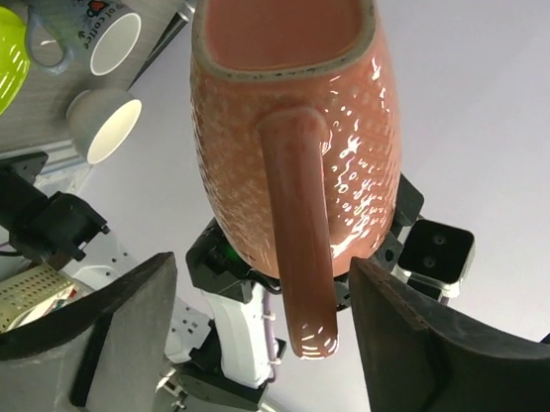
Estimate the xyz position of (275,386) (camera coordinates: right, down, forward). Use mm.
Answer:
(0, 398, 944)

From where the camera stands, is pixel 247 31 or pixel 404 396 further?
pixel 247 31

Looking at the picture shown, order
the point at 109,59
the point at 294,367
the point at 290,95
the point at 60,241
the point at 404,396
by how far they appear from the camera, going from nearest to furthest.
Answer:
the point at 404,396 < the point at 290,95 < the point at 109,59 < the point at 60,241 < the point at 294,367

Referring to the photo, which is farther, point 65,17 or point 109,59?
point 109,59

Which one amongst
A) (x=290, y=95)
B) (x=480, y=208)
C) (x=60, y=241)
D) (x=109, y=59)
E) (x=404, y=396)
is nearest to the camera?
(x=404, y=396)

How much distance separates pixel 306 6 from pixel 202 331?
50.5 centimetres

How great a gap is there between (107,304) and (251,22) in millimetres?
82

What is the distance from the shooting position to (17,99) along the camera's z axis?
0.476 metres

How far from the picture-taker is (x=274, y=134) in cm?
11.2

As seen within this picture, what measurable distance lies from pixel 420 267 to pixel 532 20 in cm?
62.2

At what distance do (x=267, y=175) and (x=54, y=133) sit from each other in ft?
1.947

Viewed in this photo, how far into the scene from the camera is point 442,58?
0.723 m

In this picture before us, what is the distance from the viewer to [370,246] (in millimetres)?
160

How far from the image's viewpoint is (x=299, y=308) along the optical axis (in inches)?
4.90

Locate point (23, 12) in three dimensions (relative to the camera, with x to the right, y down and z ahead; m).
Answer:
(-0.235, -0.181, 0.389)

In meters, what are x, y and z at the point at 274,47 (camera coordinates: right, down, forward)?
(0.000, -0.042, 0.113)

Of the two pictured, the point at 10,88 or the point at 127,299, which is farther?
the point at 10,88

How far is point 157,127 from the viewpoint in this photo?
2.662 ft

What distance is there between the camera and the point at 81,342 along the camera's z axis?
67mm

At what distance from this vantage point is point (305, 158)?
0.372ft

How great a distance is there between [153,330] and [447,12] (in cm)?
76.2

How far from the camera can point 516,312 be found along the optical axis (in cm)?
83.6

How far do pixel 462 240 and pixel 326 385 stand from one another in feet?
2.413
